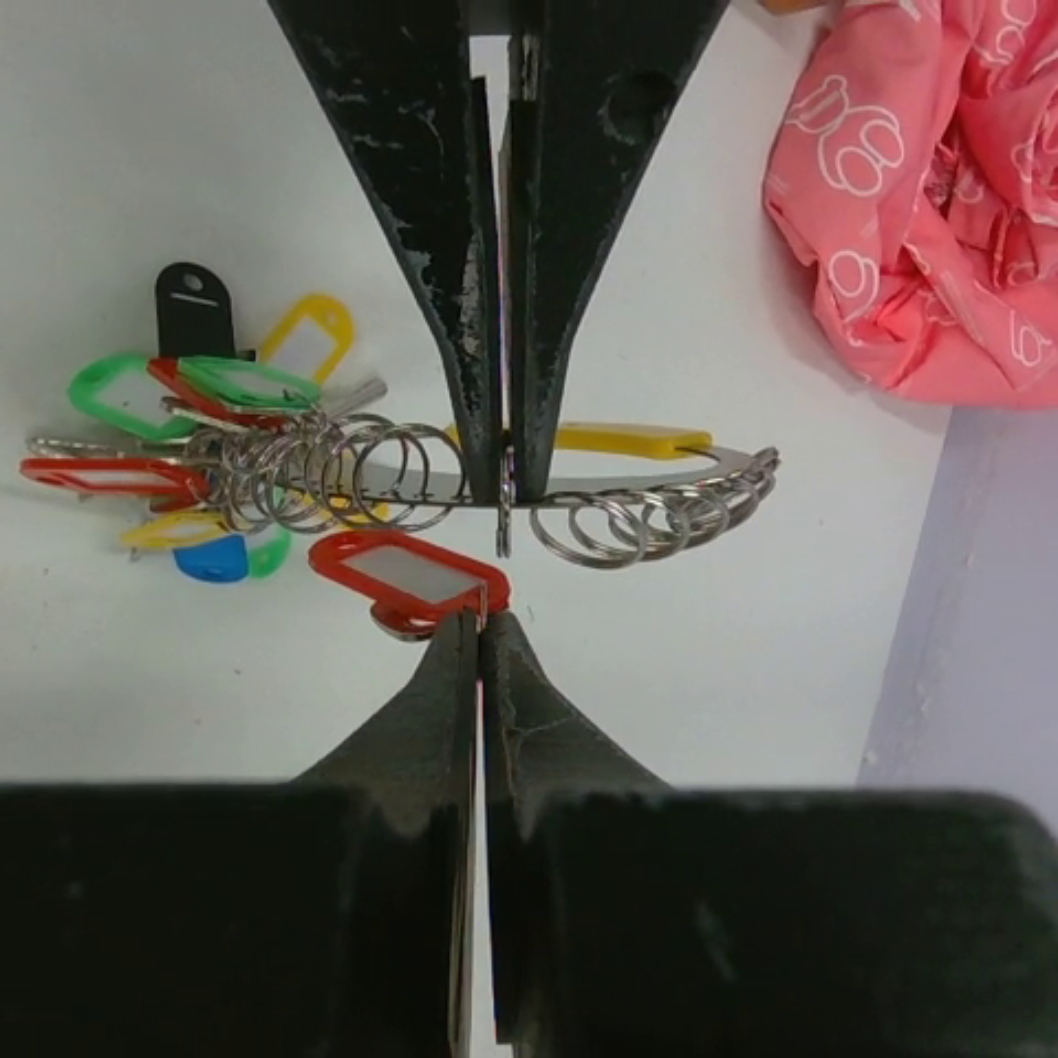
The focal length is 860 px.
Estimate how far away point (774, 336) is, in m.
0.459
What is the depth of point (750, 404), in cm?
45.7
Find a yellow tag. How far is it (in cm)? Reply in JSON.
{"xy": [314, 336], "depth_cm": 28.3}
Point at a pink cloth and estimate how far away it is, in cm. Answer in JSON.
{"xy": [986, 164], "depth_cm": 45.8}
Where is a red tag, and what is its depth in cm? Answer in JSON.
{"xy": [417, 583], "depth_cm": 15.6}
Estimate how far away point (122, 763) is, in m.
0.269
